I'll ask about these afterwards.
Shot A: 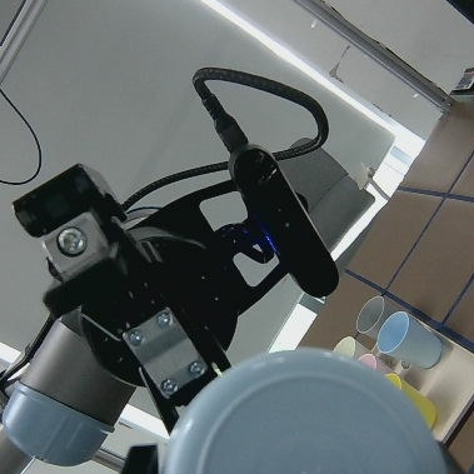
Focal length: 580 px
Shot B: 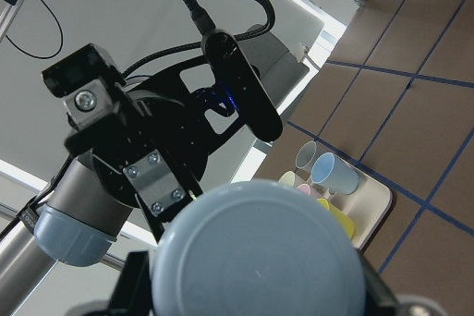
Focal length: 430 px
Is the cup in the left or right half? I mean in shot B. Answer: Right
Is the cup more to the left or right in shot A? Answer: Right
